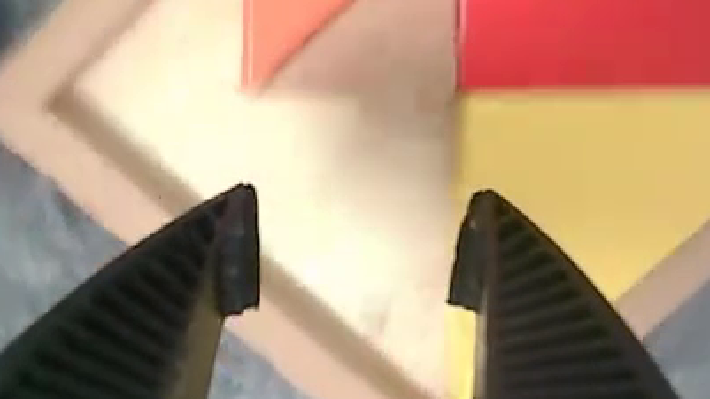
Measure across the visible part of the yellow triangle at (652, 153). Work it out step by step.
Real size ≈ 3.4 cm
Edges: (651, 92), (654, 266)
Apparent size = √((654 - 651)² + (266 - 92)²) = 174 px
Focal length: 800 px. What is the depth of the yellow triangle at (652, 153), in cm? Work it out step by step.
Distance = focal length · real size / apparent size = 800 · 3.4 / 174 = 15.6 cm
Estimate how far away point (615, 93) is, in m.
0.149
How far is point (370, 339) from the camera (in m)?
0.161
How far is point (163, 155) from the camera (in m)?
0.154
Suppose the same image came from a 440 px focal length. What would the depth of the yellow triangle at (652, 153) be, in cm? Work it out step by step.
Distance = focal length · real size / apparent size = 440 · 3.4 / 174 = 8.6 cm
